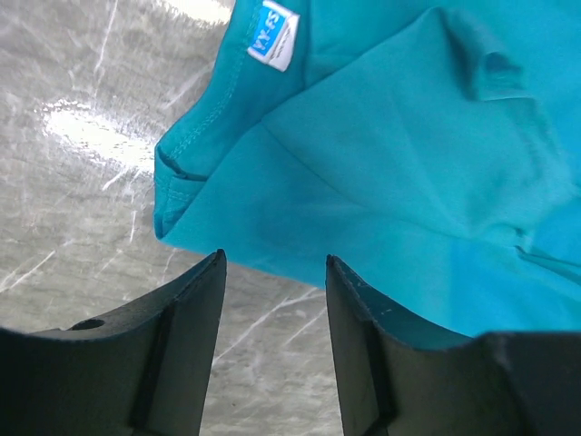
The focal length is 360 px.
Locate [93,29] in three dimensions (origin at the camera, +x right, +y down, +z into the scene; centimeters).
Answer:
(-8.9, -8.7, 16.0)

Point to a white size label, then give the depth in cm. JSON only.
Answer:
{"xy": [270, 41], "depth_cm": 17.0}

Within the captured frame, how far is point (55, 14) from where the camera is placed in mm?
155

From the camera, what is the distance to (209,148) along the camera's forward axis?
18.6 centimetres

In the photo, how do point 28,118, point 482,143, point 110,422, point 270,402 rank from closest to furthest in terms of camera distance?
point 110,422
point 28,118
point 482,143
point 270,402

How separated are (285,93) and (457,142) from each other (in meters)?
0.100

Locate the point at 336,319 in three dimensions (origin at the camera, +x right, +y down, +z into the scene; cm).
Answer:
(1.6, 3.3, 12.0)

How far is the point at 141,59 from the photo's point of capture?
168 mm

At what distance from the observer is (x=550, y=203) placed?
0.219m

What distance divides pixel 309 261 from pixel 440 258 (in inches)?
3.56

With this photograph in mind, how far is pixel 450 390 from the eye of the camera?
0.043m

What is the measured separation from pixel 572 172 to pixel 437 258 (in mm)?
99

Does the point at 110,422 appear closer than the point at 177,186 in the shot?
Yes

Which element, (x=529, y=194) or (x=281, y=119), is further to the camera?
(x=529, y=194)

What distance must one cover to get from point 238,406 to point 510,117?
0.277 m

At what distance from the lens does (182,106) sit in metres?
0.181

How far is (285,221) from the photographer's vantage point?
20.5 cm

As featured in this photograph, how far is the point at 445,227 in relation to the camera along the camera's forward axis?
212 mm
